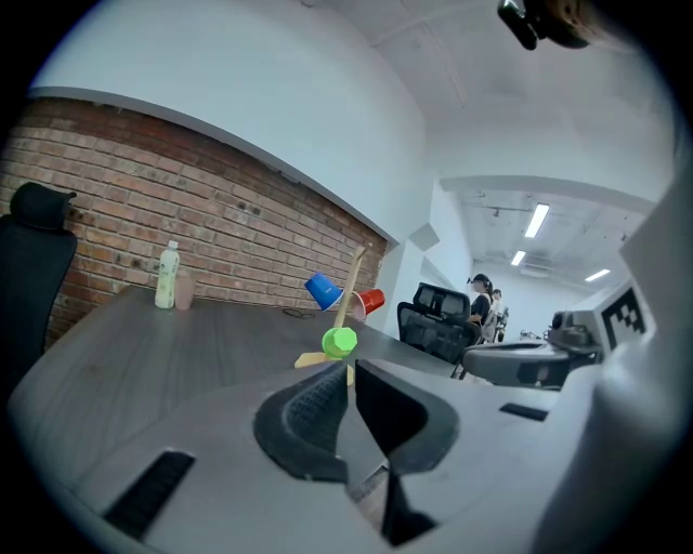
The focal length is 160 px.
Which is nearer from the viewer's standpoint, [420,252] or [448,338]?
[448,338]

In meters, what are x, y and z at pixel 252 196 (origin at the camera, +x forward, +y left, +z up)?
(0.661, 0.449, 0.381)

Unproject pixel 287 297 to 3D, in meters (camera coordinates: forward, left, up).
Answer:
(0.884, 0.342, -0.114)

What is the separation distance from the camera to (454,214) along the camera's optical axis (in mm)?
2479

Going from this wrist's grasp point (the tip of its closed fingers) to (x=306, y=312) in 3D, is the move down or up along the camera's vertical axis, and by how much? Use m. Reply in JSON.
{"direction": "down", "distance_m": 0.151}

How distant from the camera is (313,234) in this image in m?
0.93

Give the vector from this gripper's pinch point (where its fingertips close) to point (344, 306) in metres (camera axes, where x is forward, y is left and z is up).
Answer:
(0.286, 0.016, -0.020)

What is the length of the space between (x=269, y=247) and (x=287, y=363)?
587mm

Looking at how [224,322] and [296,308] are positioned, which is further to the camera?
[296,308]

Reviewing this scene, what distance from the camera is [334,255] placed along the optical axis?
1.06 metres

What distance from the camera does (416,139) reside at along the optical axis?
1.30 meters

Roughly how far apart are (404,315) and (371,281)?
17.85 inches

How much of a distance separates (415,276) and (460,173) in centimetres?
107.0

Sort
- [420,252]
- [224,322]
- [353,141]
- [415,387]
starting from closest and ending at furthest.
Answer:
1. [415,387]
2. [224,322]
3. [353,141]
4. [420,252]

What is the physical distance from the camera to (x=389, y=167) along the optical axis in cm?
107.6

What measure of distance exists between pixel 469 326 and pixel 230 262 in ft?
4.03

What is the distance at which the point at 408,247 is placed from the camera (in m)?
1.35

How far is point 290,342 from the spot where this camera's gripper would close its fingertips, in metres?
0.47

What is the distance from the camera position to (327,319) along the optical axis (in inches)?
35.32

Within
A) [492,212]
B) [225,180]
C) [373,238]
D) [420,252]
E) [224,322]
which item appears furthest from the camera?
[492,212]

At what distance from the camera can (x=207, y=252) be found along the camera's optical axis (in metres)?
0.57

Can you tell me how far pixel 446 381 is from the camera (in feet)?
0.21

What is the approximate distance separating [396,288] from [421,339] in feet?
1.57

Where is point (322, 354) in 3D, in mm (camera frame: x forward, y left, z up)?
(467, 79, -237)

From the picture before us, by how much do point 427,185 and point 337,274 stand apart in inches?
44.33

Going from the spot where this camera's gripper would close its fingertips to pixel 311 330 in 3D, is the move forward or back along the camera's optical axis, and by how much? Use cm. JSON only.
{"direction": "forward", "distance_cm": 56.1}
